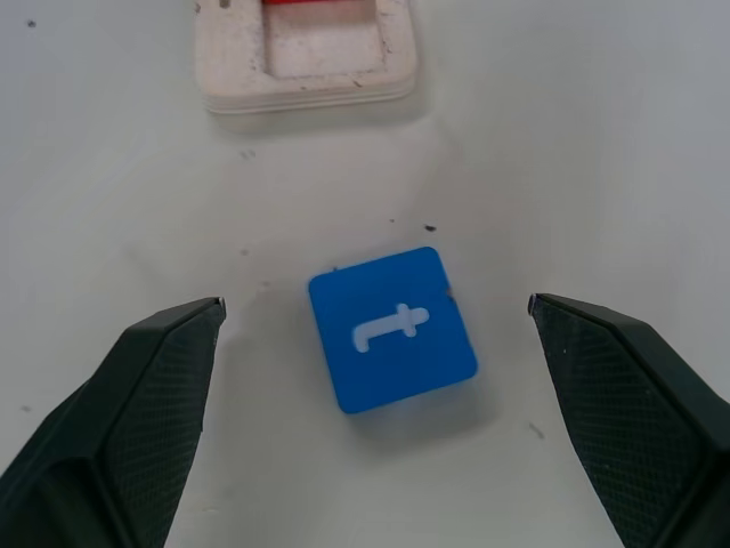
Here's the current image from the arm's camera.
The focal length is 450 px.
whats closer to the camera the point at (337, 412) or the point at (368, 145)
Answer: the point at (337, 412)
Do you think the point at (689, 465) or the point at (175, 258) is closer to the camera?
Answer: the point at (689, 465)
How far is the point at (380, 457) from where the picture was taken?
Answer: 114 mm
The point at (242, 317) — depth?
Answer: 127 mm
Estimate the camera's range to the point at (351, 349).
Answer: 110 mm
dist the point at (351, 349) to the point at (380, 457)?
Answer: 29 mm
